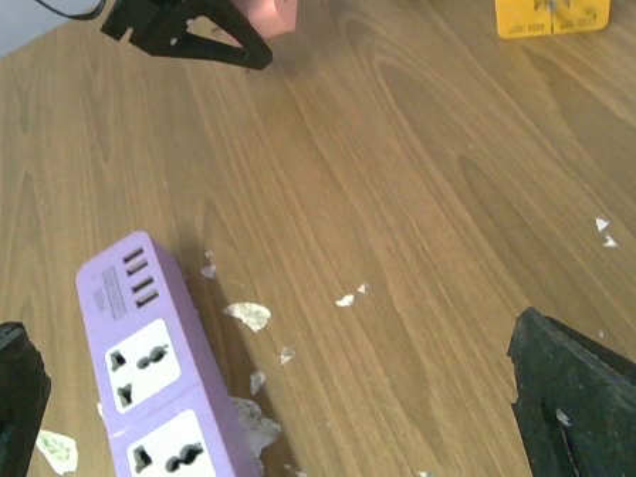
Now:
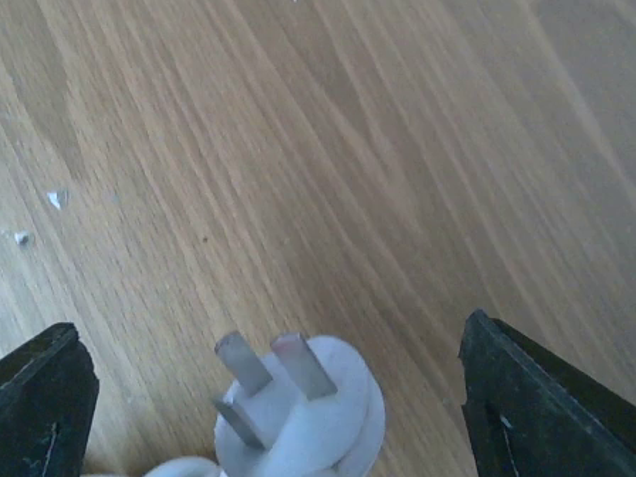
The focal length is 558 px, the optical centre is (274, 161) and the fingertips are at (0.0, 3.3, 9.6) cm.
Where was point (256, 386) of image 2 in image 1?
out of view
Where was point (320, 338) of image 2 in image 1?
out of view
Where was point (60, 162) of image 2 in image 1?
[427, 448]
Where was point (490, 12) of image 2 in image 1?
out of view
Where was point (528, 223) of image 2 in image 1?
out of view
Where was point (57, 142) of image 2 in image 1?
[424, 431]
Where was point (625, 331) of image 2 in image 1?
out of view
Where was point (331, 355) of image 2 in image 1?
out of view
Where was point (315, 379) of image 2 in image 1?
out of view
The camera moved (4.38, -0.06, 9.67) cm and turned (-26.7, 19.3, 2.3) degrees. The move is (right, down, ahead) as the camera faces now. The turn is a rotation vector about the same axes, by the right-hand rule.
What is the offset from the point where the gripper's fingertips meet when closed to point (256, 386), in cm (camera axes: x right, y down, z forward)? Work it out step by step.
Same point in image 1: out of view, so can't triangulate
Depth by eye ≈ 10.2 cm
Right of the camera = (x - centre x) · depth / focal length = (256 - 274) · 10.2 / 558 = -0.3 cm
Down from the camera = (y - centre y) · depth / focal length = (386 - 161) · 10.2 / 558 = 4.1 cm
Offset = (right, down, depth) - fingertips = (-0.3, 4.1, 10.2) - (0.0, 3.3, 9.6) = (-0.3, 0.8, 0.6) cm
Between the fingers? maybe
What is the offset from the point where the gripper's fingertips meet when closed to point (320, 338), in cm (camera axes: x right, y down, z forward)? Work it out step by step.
Same point in image 1: out of view, so can't triangulate
Depth by eye ≈ 11.6 cm
Right of the camera = (x - centre x) · depth / focal length = (320 - 274) · 11.6 / 558 = 1.0 cm
Down from the camera = (y - centre y) · depth / focal length = (338 - 161) · 11.6 / 558 = 3.7 cm
Offset = (right, down, depth) - fingertips = (1.0, 3.7, 11.6) - (0.0, 3.3, 9.6) = (1.0, 0.4, 2.0) cm
Between the fingers? no
